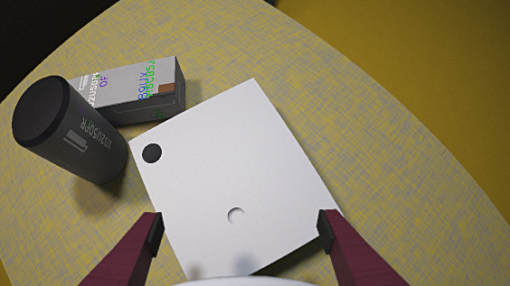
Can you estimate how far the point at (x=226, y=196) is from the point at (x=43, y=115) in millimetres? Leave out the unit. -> 158
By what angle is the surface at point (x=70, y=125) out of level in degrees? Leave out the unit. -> 90
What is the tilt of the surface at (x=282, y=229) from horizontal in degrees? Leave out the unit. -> 0
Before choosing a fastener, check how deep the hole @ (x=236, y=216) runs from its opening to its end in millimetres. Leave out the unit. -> 4
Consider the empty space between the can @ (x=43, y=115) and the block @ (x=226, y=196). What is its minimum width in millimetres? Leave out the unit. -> 24
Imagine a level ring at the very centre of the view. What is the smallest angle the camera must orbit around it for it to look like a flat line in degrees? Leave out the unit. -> 68
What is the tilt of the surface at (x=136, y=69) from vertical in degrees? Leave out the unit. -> 90
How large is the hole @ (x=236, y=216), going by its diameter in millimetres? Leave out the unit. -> 14
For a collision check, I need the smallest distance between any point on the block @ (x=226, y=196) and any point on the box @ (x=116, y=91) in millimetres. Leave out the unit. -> 27
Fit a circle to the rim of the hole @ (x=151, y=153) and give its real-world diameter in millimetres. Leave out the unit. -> 19
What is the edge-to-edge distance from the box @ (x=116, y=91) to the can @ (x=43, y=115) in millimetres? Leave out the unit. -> 4
